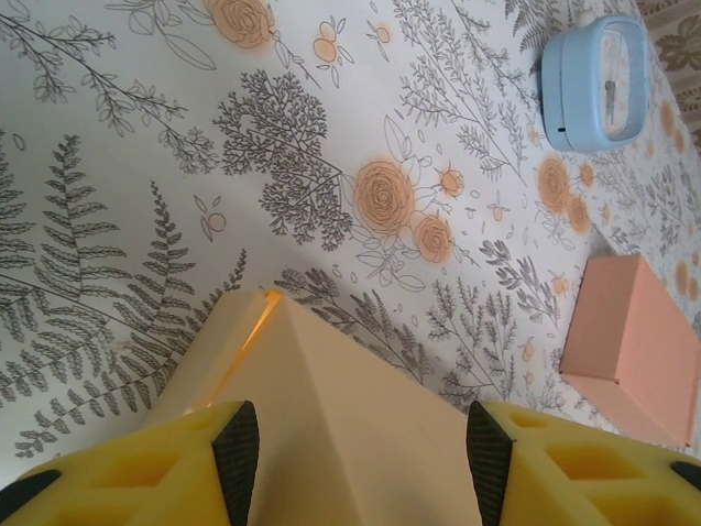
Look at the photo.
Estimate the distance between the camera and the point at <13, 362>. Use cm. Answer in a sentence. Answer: The z-distance from the camera to the point at <13, 362> is 13.5 centimeters.
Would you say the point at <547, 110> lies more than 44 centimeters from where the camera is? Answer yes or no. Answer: no
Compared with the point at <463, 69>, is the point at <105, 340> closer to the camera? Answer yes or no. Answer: yes
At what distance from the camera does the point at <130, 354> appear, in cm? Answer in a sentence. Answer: As far as I can tell, the point at <130, 354> is 15.4 centimeters from the camera.
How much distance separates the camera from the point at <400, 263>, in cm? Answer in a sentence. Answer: Measured from the camera, the point at <400, 263> is 23.2 centimeters away.
